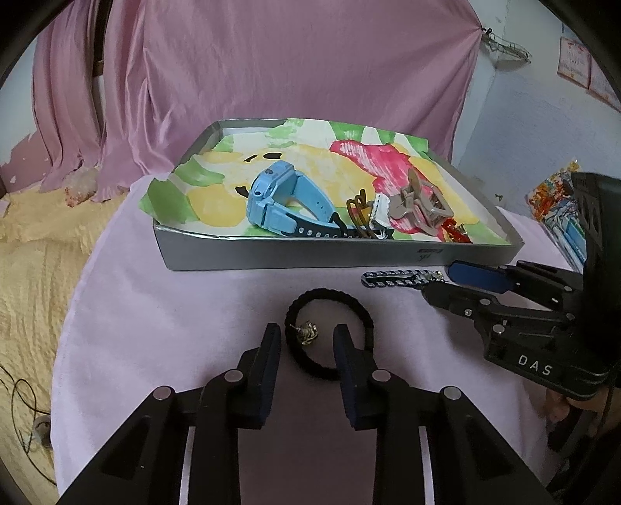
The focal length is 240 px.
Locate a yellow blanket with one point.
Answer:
(31, 253)

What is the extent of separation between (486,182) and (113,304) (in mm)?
1485

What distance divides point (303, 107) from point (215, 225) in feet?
2.72

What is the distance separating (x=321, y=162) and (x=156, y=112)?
2.333ft

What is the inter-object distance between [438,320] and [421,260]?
4.7 centimetres

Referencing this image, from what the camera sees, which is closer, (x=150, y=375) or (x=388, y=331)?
(x=150, y=375)

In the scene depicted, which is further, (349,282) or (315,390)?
(349,282)

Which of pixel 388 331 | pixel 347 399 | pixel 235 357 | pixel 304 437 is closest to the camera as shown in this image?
pixel 347 399

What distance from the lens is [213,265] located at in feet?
0.46

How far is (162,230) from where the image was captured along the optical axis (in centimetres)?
11.6

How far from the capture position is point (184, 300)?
131mm

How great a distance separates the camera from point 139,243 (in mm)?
153

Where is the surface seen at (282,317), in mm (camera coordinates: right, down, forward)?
(-14, 27, 136)

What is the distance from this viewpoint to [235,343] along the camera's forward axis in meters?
0.12

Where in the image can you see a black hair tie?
(330, 296)

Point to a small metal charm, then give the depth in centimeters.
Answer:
(307, 334), 12.7 centimeters

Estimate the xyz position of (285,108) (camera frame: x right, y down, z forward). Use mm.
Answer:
(-81, -604, 741)

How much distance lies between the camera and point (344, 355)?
0.289ft

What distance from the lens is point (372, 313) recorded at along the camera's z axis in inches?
5.75

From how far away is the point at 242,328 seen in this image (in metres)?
0.13

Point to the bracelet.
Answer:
[392, 279]

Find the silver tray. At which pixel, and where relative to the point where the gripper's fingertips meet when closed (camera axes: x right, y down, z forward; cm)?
(311, 257), offset (0.3, -4.3, 1.6)
